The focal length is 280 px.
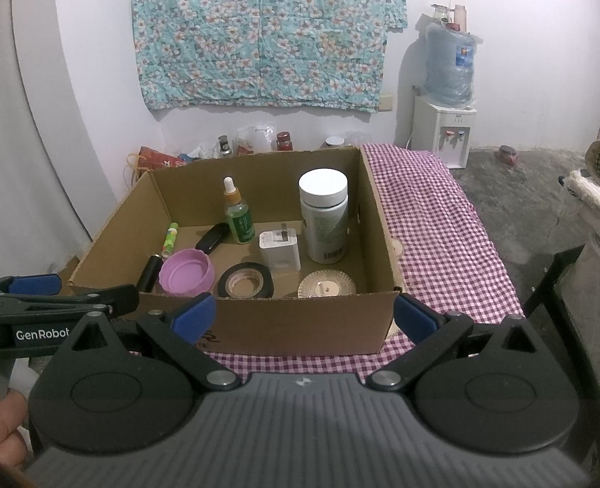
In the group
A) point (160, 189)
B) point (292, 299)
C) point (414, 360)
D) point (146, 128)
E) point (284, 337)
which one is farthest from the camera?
point (146, 128)

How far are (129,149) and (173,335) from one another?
4.339 ft

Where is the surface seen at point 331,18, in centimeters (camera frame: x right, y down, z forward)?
(15.1, -103.4, 107.4)

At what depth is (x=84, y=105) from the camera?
739 mm

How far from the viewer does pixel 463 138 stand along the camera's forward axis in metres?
1.266

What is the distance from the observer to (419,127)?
1.384 meters

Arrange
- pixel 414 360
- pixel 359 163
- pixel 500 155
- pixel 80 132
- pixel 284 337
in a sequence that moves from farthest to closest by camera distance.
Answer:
1. pixel 500 155
2. pixel 80 132
3. pixel 359 163
4. pixel 284 337
5. pixel 414 360

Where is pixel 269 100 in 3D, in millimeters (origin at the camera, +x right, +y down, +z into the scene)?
(-163, -679, 1343)

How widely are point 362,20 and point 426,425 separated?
152.6 cm

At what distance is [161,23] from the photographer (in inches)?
38.75

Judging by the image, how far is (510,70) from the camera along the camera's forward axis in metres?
1.155

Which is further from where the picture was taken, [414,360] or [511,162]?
[511,162]

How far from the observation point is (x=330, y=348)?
0.246 meters

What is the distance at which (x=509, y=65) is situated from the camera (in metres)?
1.133

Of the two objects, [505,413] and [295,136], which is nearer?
[505,413]

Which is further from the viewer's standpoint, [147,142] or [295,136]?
[295,136]

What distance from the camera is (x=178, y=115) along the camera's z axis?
1342 mm

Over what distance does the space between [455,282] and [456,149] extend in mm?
1307

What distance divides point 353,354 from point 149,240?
0.325m

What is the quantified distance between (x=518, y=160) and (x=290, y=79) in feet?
5.165

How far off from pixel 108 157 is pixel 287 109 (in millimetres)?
927

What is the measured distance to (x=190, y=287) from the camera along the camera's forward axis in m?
0.343

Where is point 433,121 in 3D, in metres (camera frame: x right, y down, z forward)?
(0.671, -0.552, 1.231)
